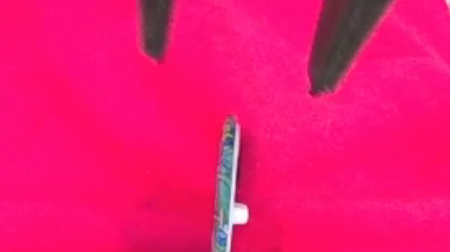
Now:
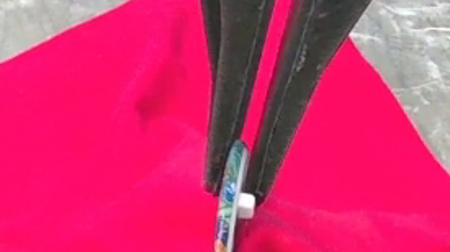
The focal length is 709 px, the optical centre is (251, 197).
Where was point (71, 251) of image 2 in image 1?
[55, 175]
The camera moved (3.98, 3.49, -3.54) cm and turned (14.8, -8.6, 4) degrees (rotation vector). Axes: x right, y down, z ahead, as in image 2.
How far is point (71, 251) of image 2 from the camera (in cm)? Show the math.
Match in image 1: (55, 175)
Lens distortion: small
Corrected for the turn = (55, 175) rotated by (-14.8, 8.6, -4) degrees = (168, 369)
Parallax in y = 369 − 251 = 118 px
Pixels from centre = 369 − 197 = 172 px
Depth = (focal length × move down − pixels from centre × move ahead) ÷ parallax = (709 × 3.49 − 172 × (-3.54)) ÷ 118 = (2474.41 − (-608.88)) ÷ 118 = 3083.29 ÷ 118 = 26.1 cm
